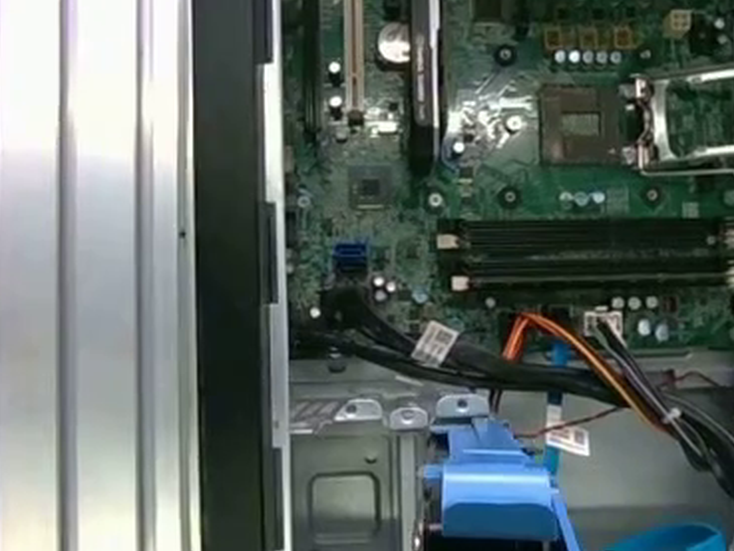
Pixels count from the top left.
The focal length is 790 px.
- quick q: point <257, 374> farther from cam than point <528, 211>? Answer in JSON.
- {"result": false}
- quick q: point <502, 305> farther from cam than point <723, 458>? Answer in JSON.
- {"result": true}
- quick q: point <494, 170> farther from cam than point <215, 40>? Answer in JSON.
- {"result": true}
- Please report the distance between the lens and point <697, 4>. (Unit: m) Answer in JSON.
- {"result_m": 0.414}
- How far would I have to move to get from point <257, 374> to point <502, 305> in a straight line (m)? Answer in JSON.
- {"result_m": 0.184}
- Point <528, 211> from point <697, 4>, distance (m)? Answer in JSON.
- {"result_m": 0.147}
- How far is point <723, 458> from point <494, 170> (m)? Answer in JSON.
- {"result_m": 0.180}
